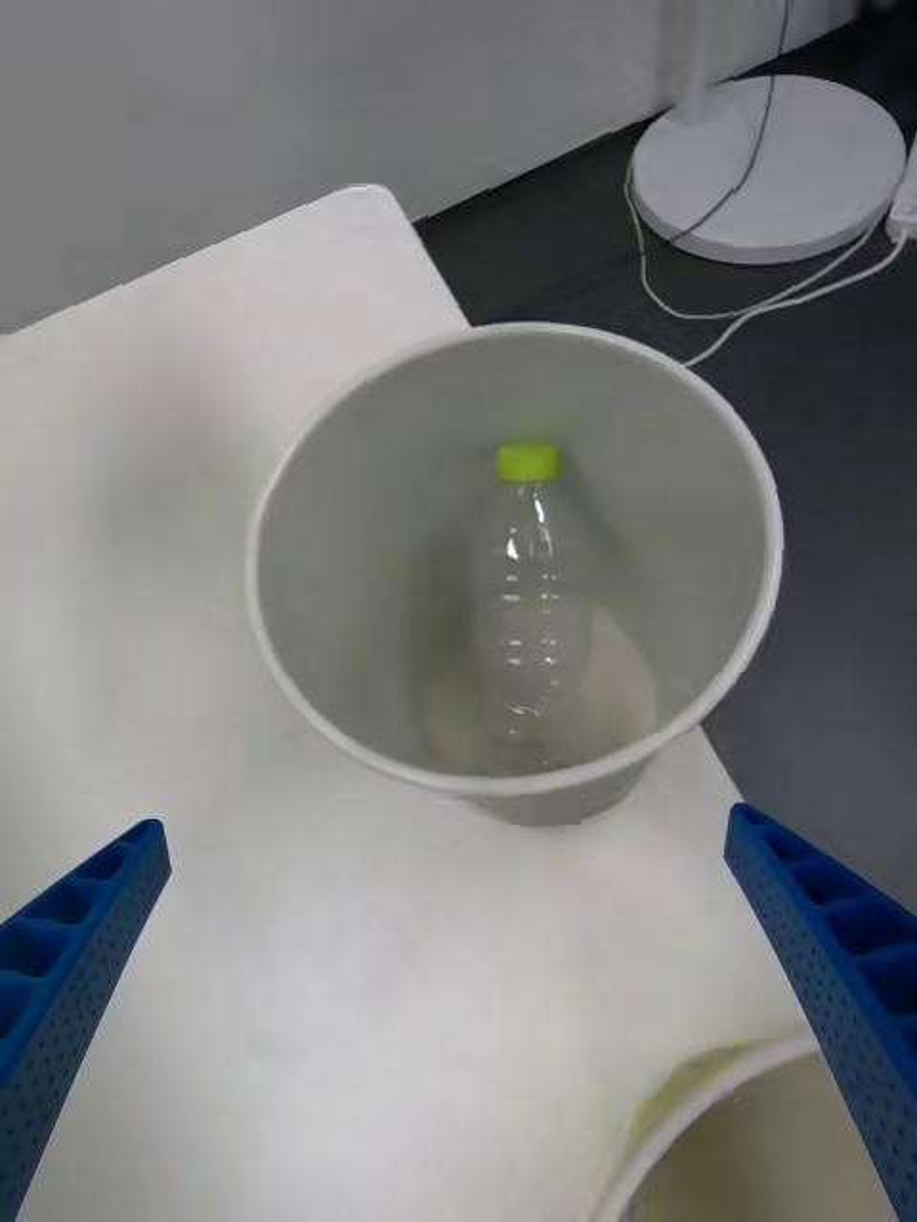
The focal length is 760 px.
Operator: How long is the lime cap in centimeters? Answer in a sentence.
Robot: It comes to about 3.0 cm.
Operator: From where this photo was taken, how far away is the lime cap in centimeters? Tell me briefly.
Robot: 36.7 cm, roughly.
